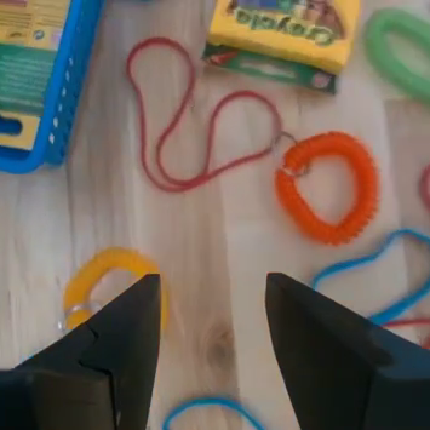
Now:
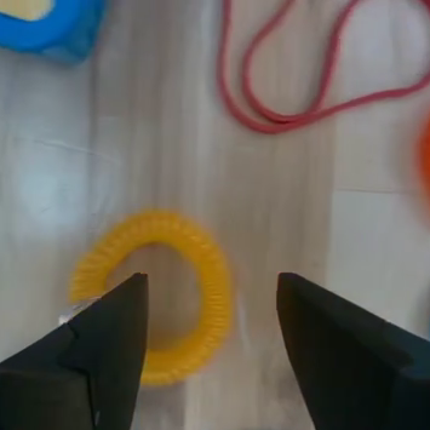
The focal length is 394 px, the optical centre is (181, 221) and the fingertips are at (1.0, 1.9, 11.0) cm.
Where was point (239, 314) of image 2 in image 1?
[174, 312]
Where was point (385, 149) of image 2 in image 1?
[253, 192]
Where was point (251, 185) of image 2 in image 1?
[171, 226]
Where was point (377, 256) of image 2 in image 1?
[261, 261]
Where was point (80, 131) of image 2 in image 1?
[63, 205]
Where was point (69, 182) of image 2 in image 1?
[59, 237]
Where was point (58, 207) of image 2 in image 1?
[53, 254]
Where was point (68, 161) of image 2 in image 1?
[57, 225]
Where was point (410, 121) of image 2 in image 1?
[267, 173]
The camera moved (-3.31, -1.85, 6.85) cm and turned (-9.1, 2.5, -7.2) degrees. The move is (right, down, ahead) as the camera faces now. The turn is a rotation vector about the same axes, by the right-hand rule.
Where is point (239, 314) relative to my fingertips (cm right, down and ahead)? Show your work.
Match in image 1: (174, 312)
Lens distortion: small
With the camera's turn undone = (174, 312) rotated by (9.1, -2.5, 7.2) degrees = (150, 246)
Disparity in x = 150 - 239 = -89 px
Pixels from centre = 150 - 181 = -31 px
Depth = (focal length * move right - pixels from centre * move ahead) / disparity = (394 * (-3.31) - (-31) * 6.85) / (-89) = (-1304.14 - (-212.35)) / (-89) = -1091.79 / (-89) = 12.3 cm
Right of the camera = (x - centre x) * depth / focal length = (239 - 181) * 12.3 / 394 = 1.8 cm
Down from the camera = (y - centre y) * depth / focal length = (314 - 221) * 12.3 / 394 = 2.9 cm
From the fingertips = (right, down, depth) - fingertips = (1.8, 2.9, 12.3) - (1.0, 1.9, 11.0) = (0.8, 1.0, 1.3) cm
Would closing now pinch that exact spot? maybe
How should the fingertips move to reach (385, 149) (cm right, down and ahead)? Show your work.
Match in image 1: (253, 192)
Lens distortion: small
With the camera's turn undone = (253, 192) rotated by (9.1, -2.5, 7.2) degrees = (244, 137)
Disparity in x = 244 - 385 = -141 px
Pixels from centre = 244 - 181 = 63 px
Depth = (focal length * move right - pixels from centre * move ahead) / disparity = (394 * (-3.31) - 63 * 6.85) / (-141) = (-1304.14 - 431.55) / (-141) = -1735.69 / (-141) = 12.3 cm
Right of the camera = (x - centre x) * depth / focal length = (385 - 181) * 12.3 / 394 = 6.4 cm
Down from the camera = (y - centre y) * depth / focal length = (149 - 221) * 12.3 / 394 = -2.2 cm
From the fingertips = (right, down, depth) - fingertips = (6.4, -2.2, 12.3) - (1.0, 1.9, 11.0) = (5.4, -4.1, 1.3) cm
Would closing now pinch that exact spot? no
